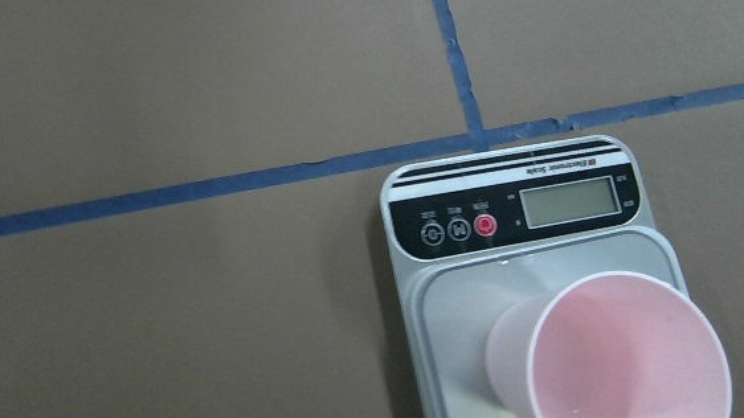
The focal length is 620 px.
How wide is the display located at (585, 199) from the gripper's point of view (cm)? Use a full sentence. The estimated width of the display located at (585, 199) is 2.0 cm.
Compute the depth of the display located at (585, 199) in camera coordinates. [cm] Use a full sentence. The display located at (585, 199) appears at a camera distance of 34.0 cm.
